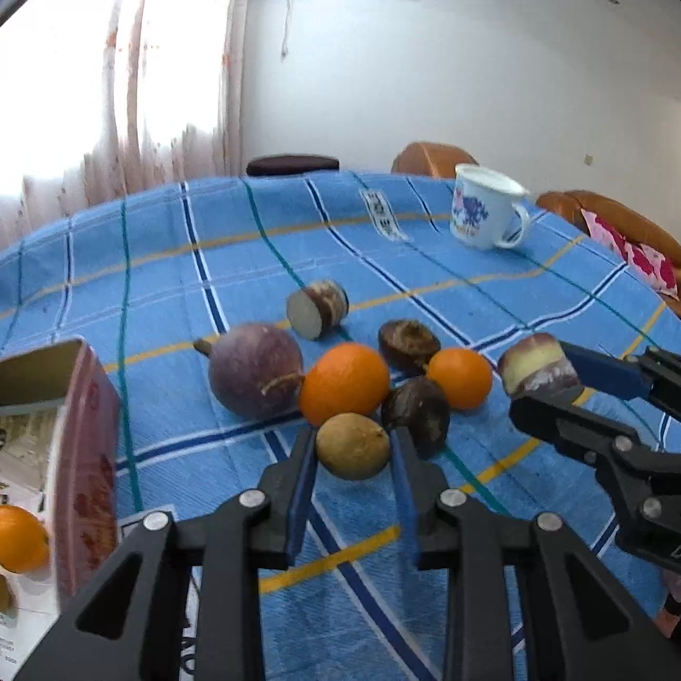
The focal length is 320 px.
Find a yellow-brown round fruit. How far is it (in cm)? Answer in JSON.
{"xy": [352, 443], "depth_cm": 10.8}
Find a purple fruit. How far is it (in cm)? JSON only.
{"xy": [255, 372], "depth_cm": 13.9}
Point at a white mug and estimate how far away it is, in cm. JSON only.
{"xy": [487, 198], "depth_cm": 34.0}
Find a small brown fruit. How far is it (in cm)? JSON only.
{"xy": [416, 405], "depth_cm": 14.7}
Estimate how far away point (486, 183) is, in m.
0.347
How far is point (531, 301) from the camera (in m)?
0.297
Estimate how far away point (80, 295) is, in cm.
23.5
